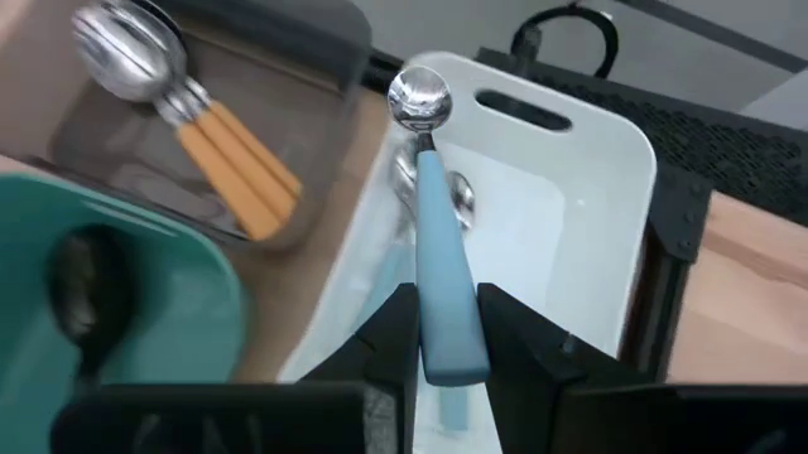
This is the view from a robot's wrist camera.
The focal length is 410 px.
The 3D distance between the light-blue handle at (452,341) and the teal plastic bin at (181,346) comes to 0.214m.
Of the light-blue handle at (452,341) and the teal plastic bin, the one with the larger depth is the teal plastic bin.
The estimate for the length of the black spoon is 0.069m.
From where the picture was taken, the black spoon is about 0.219m away.
